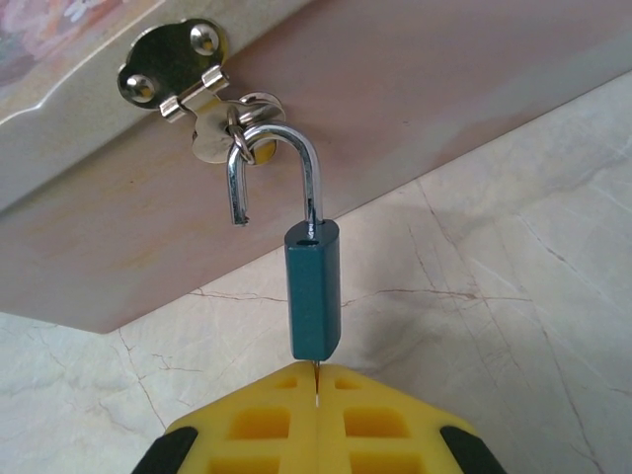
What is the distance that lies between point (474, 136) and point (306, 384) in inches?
3.43

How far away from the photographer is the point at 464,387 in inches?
3.80

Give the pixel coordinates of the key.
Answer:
(316,370)

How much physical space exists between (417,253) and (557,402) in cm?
5.0

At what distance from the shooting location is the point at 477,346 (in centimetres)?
9.9

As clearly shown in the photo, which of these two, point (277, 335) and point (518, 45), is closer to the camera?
point (518, 45)

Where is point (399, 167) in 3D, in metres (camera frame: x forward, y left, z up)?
(0.120, -0.027, 0.022)

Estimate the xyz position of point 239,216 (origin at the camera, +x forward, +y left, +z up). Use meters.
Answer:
(0.086, 0.016, 0.005)

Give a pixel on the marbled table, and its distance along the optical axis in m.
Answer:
(513, 297), 0.100 m

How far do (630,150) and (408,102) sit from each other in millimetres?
60

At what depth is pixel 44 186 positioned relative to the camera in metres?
0.090

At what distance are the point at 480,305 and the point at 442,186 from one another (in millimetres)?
39

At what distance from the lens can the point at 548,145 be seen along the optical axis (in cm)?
11.1

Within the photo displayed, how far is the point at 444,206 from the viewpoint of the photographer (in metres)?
0.118

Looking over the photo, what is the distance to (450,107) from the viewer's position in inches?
4.11

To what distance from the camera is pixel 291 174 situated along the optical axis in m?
0.110

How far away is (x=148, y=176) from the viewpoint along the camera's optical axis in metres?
0.096

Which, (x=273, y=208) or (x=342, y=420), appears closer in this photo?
(x=342, y=420)

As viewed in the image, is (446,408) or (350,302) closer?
(446,408)

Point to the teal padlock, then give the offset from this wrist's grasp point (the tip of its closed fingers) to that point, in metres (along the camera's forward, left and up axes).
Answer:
(314,291), offset (-0.011, 0.001, 0.024)
